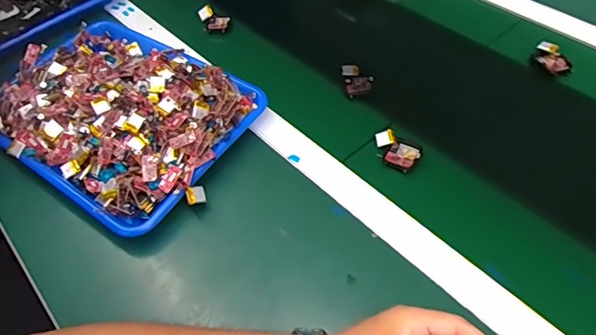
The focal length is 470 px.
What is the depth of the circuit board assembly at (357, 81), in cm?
62.5
